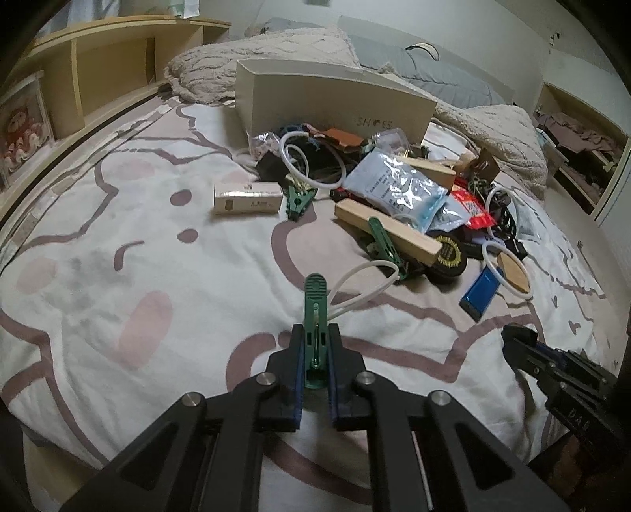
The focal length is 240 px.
> When you look at this photo, can you tell me which of the two, the spot at (172, 190) or the spot at (237, 335), is positioned farther away from the camera that took it?
The spot at (172, 190).
> Now find how far the spot at (276, 230) is from the spot at (467, 105).
Approximately 1.111 m.
> In terms of distance from the camera, does the spot at (467, 105) exceed the spot at (276, 230)? Answer yes or no.
Yes.
> So how far is the spot at (172, 190) from the spot at (455, 114)?
Approximately 0.725 m.
